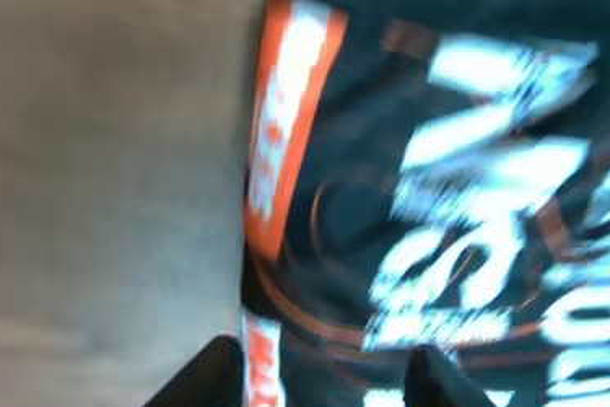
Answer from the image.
Prompt: how much distance between gripper fingers and the black garment at column 490, row 192
Answer in cm. Round it. Digits only.
Response: 10

Prompt: how much distance between gripper fingers and the red label strip at column 287, row 96
Answer in cm. Round it. Digits only.
Response: 8

